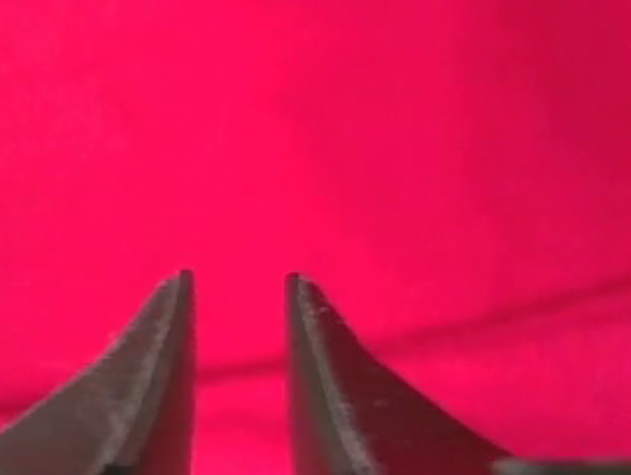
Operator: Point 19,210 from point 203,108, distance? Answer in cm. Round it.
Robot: 8 cm
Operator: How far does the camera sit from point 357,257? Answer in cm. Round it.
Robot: 25 cm
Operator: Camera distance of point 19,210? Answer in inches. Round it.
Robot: 12 in
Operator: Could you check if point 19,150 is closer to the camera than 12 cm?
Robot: No
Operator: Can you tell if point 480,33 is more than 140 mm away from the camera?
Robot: Yes
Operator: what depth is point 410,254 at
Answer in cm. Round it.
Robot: 25 cm
